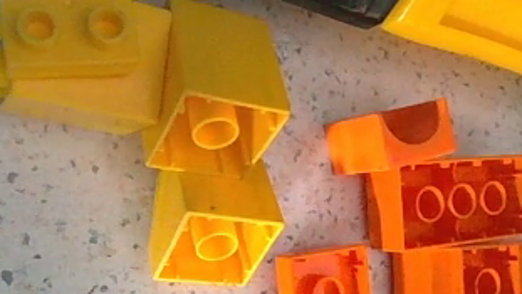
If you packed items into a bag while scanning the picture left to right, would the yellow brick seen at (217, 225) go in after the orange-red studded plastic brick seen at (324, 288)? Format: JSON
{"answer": "no"}
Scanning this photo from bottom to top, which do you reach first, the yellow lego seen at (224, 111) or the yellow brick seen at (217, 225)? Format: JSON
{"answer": "the yellow brick"}
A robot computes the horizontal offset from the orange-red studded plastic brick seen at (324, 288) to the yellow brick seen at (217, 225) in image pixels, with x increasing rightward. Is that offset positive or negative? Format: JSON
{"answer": "negative"}
